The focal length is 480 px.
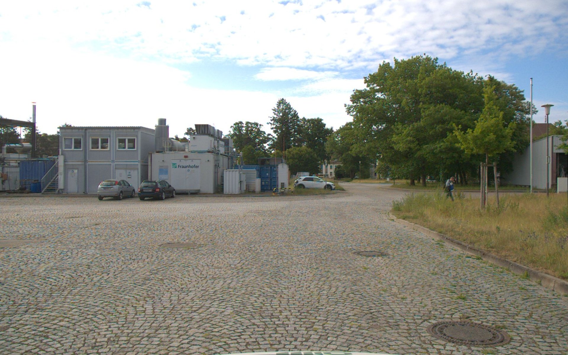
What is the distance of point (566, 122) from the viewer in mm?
29510

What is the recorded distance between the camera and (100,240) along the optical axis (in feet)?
38.3

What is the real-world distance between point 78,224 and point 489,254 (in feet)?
39.5

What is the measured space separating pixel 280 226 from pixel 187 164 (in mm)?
28242

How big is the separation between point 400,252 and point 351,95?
63.3m

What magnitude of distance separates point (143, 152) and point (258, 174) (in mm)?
11358

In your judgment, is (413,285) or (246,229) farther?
(246,229)

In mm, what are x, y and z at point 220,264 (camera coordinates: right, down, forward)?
(-1220, 1538, 8528)

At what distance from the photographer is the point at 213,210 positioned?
21.6 m

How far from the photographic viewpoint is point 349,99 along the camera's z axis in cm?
7000

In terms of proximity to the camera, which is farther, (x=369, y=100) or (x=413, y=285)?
(x=369, y=100)

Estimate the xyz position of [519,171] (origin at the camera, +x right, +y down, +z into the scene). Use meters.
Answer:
(28.40, -0.38, 58.85)

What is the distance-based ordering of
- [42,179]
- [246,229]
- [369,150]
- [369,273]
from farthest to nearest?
1. [369,150]
2. [42,179]
3. [246,229]
4. [369,273]

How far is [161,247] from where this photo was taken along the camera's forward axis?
33.8ft

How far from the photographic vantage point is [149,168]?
140ft

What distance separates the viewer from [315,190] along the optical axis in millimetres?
47849

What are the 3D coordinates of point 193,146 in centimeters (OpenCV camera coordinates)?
(-850, -236, 4265)

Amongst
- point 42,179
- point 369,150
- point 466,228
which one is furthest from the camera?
point 369,150

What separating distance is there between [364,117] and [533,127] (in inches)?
863

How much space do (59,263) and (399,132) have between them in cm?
5203

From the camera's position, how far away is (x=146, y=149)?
1747 inches

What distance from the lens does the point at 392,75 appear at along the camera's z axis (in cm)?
6184
